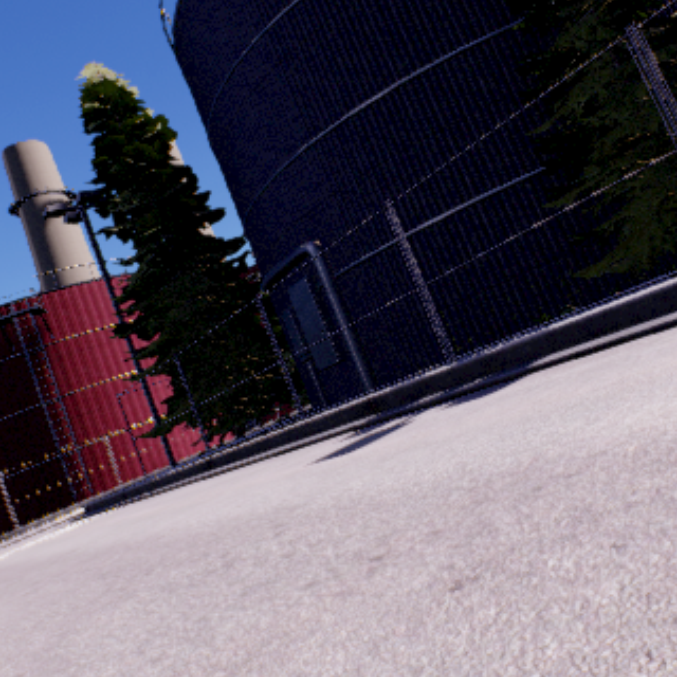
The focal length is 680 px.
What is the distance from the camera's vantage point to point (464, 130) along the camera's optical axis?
547 inches

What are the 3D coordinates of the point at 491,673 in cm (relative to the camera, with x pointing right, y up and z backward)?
(25, -53, -113)

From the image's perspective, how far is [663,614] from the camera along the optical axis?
1.05 m

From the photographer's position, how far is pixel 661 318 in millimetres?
4805

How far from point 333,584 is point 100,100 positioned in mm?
25801

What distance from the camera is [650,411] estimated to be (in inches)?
94.1

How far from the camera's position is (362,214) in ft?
50.9

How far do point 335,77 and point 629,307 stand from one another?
1182cm

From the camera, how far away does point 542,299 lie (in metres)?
13.6

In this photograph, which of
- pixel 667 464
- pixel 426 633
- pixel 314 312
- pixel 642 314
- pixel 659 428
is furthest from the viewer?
pixel 314 312

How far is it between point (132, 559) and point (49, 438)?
129 feet

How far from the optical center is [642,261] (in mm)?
10458

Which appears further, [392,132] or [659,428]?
[392,132]

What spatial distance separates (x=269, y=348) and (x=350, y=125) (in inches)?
419

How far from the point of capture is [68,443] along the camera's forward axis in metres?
41.2

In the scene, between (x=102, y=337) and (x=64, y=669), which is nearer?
(x=64, y=669)

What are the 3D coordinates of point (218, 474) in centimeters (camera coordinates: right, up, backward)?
(-177, -203, -1113)

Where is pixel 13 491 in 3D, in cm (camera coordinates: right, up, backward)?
(-1759, -808, -4118)

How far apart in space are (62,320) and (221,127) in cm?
2642

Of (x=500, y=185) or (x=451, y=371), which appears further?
(x=500, y=185)

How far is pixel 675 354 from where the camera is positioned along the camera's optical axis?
3.39m

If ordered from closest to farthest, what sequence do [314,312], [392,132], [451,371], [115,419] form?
[451,371] < [392,132] < [314,312] < [115,419]

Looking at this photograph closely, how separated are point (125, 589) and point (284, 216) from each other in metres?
14.6
